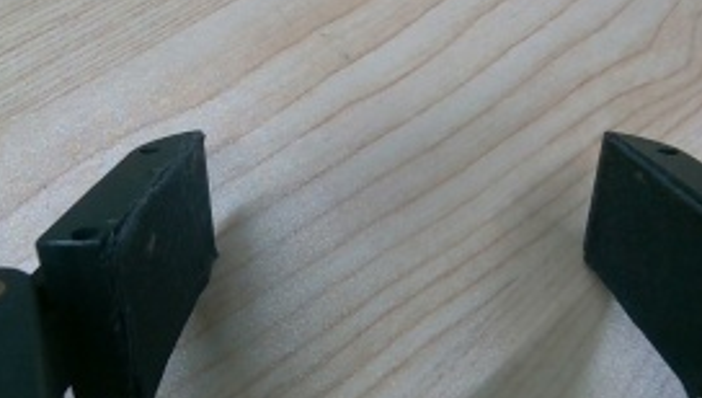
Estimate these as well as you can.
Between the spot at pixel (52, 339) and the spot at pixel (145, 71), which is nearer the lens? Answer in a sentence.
In the depth comparison of the spot at pixel (145, 71) and the spot at pixel (52, 339), the closer one is the spot at pixel (52, 339).
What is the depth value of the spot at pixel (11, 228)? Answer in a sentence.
Looking through the camera, the spot at pixel (11, 228) is about 11 cm away.
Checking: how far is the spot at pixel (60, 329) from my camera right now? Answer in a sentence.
The spot at pixel (60, 329) appears at a camera distance of 7 cm.
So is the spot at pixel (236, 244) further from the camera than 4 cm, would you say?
yes
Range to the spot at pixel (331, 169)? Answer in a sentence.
The z-distance from the camera to the spot at pixel (331, 169) is 11 cm.
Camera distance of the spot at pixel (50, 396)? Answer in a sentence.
From the lens, the spot at pixel (50, 396) is about 6 cm away.
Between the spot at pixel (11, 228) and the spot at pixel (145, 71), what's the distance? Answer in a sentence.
Going straight from the spot at pixel (11, 228) to the spot at pixel (145, 71) covers 4 cm.
